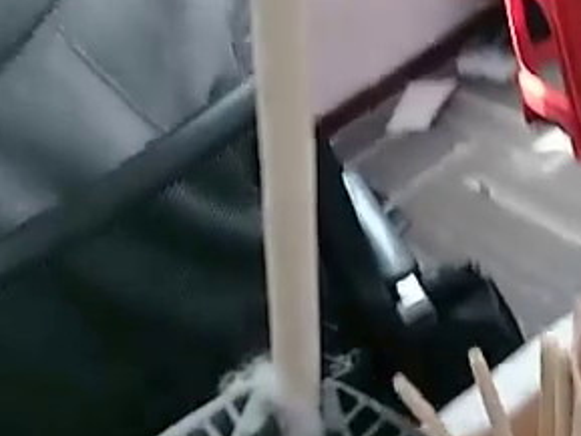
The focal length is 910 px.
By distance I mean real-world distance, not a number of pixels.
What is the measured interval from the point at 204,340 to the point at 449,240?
4.027 feet

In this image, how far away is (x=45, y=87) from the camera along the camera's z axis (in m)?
0.661

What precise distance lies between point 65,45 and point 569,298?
46.17 inches

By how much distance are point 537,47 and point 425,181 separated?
390 mm

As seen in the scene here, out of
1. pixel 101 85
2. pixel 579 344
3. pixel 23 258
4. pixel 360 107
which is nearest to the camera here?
pixel 579 344

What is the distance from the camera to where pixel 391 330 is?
78.0cm

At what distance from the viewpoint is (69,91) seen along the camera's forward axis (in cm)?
66.5

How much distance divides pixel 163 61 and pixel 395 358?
1.063 ft

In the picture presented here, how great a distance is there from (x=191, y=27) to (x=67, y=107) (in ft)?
0.366

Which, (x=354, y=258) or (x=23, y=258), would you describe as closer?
(x=23, y=258)

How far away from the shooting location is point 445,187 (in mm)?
2034

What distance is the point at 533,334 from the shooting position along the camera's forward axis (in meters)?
1.567

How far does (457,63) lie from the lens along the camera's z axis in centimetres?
246.1

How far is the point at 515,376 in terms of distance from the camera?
53.0cm

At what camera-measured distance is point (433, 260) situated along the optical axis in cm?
184.6

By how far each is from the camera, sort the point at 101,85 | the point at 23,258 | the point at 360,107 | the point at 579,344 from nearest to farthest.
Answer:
the point at 579,344 < the point at 23,258 < the point at 101,85 < the point at 360,107

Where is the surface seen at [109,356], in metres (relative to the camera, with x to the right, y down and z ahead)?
(-0.138, 0.107, 0.703)

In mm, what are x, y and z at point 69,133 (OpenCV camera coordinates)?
(-159, -61, 665)

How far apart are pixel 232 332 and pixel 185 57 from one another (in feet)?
0.711

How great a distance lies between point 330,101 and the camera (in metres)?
2.386

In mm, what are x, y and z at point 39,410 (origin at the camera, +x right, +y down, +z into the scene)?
(-196, 151, 719)

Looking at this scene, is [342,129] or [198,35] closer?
[198,35]

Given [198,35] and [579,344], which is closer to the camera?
[579,344]
